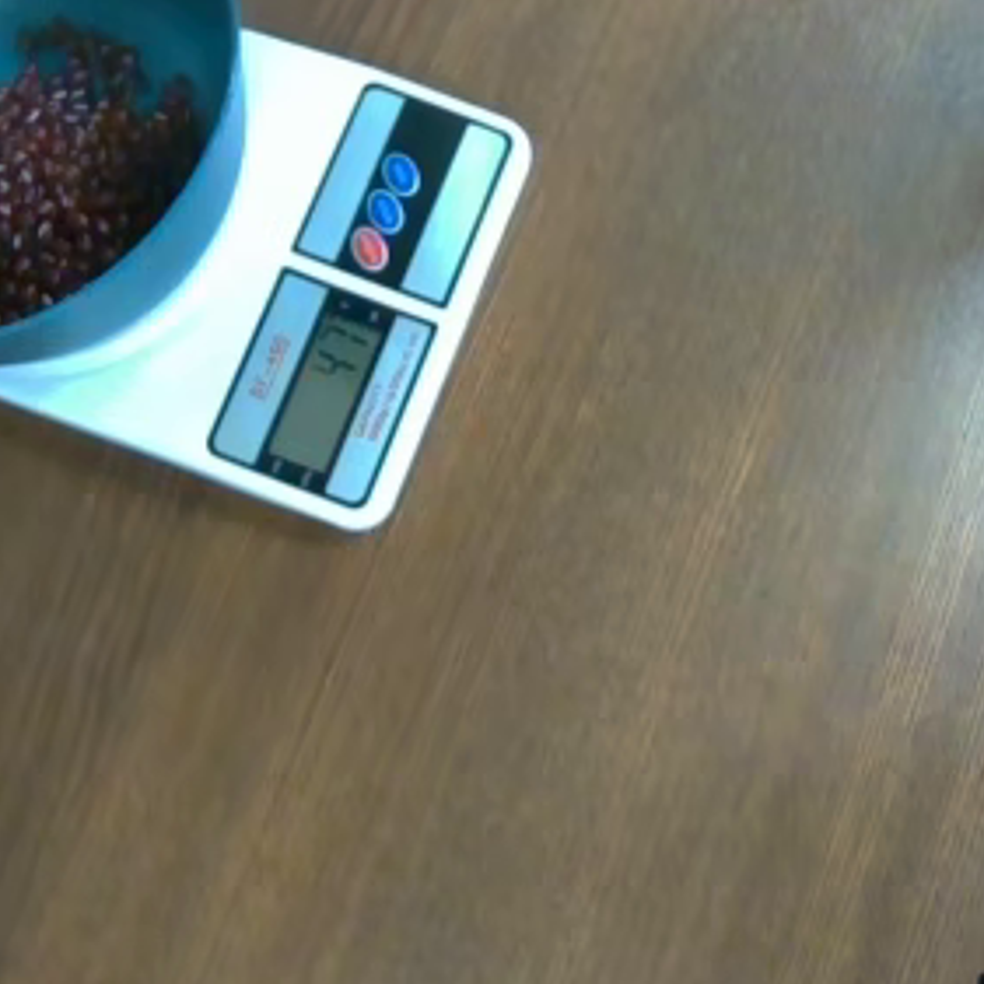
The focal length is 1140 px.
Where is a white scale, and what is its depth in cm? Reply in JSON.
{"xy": [271, 383], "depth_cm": 37.4}
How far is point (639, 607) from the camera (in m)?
0.372
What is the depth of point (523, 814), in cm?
36.0
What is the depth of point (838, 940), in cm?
34.6
